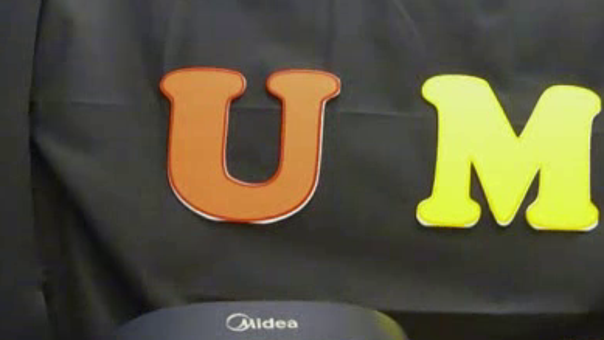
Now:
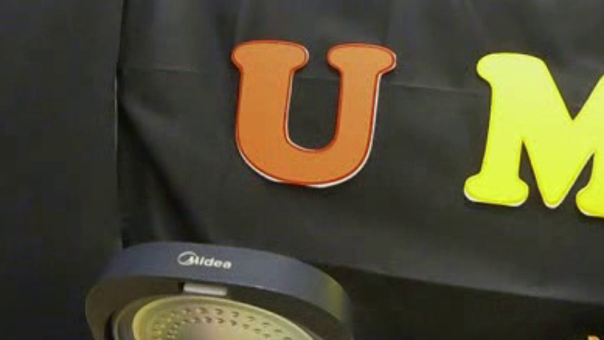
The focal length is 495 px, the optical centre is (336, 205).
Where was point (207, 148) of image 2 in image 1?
[135, 187]
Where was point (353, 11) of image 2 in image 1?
[292, 35]
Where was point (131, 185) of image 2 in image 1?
[50, 232]
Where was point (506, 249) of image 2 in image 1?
[463, 269]
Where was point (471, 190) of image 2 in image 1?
[423, 214]
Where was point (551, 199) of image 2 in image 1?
[503, 216]
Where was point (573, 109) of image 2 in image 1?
[518, 127]
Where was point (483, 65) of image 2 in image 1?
[428, 88]
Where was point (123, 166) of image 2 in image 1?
[42, 210]
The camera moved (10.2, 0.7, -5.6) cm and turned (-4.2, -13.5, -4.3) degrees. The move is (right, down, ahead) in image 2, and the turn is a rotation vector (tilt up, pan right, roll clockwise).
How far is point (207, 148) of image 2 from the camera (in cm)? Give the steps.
In image 1: (135, 187)
Lens distortion: too large to triangulate
Estimated depth ≈ 90.7 cm
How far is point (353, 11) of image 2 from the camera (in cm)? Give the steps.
In image 1: (292, 35)
Lens distortion: too large to triangulate
Estimated depth ≈ 80.5 cm
